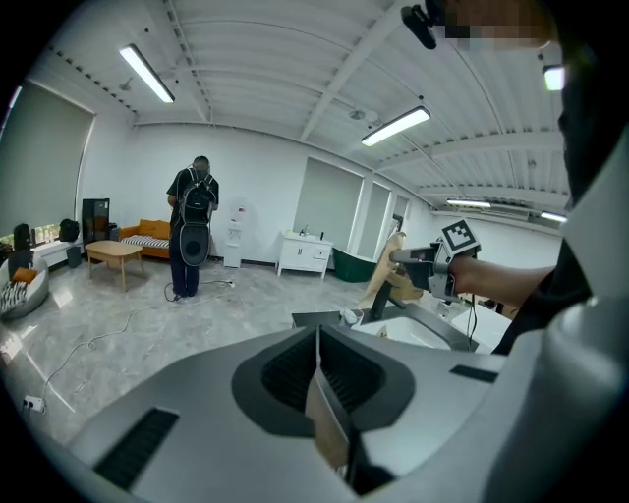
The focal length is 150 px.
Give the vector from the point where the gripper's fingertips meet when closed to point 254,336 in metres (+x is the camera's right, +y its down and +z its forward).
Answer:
(-0.581, 0.735, 1.118)

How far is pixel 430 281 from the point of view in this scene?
258 millimetres

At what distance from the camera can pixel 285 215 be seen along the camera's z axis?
299.8 cm

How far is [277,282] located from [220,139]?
297.7 centimetres

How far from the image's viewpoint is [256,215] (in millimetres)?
2796

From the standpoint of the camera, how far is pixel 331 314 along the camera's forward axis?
592 millimetres

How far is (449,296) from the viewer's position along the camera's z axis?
0.730 ft

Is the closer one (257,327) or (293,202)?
(257,327)

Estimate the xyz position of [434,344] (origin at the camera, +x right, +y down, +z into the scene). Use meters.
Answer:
(0.545, 0.418, 0.500)

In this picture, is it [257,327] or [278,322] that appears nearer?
[257,327]

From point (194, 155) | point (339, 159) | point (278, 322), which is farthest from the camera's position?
point (339, 159)

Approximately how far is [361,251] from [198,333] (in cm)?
380.7

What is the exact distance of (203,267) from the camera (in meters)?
2.232

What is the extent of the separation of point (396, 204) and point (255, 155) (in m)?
3.949

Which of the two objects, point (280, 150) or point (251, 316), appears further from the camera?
point (280, 150)

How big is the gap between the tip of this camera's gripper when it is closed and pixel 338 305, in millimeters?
2213

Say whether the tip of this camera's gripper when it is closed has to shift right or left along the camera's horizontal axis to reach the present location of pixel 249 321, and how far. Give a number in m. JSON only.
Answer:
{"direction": "left", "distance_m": 0.698}

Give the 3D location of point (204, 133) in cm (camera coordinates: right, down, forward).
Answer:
(-215.3, -235.0, 201.4)

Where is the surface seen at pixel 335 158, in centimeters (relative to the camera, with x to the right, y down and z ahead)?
(47.6, -218.2, 306.8)

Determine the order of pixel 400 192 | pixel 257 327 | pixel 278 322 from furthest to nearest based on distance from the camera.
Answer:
pixel 400 192, pixel 278 322, pixel 257 327

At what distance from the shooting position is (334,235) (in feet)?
11.725

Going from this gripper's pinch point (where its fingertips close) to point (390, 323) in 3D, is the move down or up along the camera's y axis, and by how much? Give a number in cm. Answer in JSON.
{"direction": "down", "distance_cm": 28.1}

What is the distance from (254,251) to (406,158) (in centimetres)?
364.0

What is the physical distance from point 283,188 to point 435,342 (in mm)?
3152

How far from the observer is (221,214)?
8.400 ft

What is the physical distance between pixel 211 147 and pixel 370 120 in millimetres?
2812

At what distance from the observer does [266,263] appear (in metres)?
3.103
